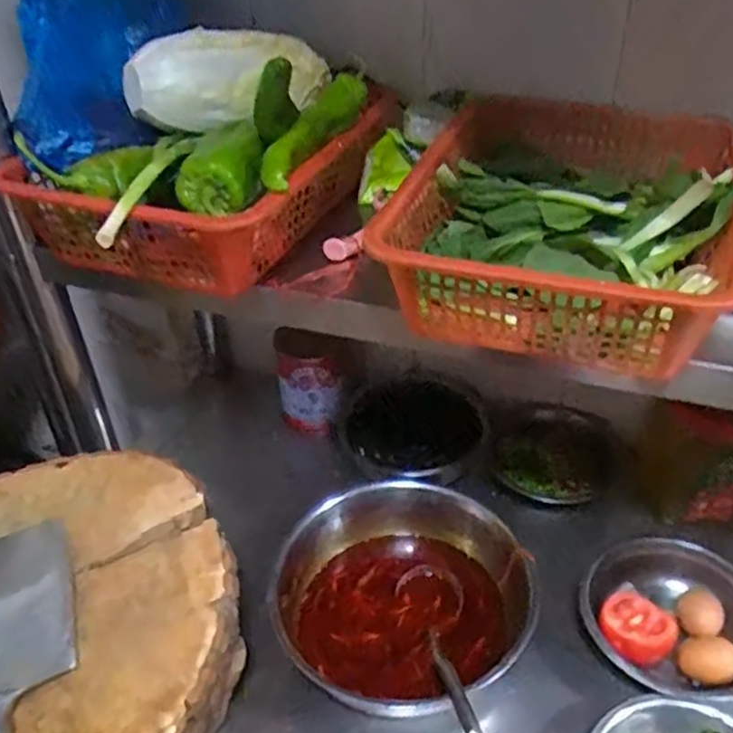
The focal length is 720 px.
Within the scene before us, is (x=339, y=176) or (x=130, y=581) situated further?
(x=339, y=176)

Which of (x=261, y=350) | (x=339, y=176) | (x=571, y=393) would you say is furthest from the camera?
(x=261, y=350)

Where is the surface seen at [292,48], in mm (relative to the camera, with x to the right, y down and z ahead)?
(-70, -301, 690)

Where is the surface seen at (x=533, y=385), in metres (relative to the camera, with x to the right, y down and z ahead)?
(0.201, 0.023, 0.867)

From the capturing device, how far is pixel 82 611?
24.71 inches

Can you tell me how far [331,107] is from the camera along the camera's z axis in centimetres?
64.2

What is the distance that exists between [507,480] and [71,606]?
49.8 cm

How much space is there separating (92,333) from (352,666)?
2.432 feet

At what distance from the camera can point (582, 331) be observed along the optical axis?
1.603 feet

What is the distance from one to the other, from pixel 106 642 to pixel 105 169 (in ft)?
1.26

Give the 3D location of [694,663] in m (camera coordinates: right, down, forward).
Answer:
(0.311, 0.282, 0.677)

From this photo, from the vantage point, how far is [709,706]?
0.62 meters

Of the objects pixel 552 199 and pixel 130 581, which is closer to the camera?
pixel 552 199

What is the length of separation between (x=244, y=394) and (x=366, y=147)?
506mm

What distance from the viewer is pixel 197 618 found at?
23.70 inches

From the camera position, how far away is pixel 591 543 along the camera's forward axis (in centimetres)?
83.2

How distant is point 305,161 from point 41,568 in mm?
427

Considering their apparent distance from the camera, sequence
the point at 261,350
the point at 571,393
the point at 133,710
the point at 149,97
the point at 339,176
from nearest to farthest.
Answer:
the point at 133,710 < the point at 149,97 < the point at 339,176 < the point at 571,393 < the point at 261,350

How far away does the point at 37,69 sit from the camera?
643 millimetres

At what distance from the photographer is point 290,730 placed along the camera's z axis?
67.7 cm

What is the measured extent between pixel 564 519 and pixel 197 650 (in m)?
0.46

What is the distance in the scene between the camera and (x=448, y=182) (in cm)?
61.3

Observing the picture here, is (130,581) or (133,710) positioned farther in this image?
(130,581)
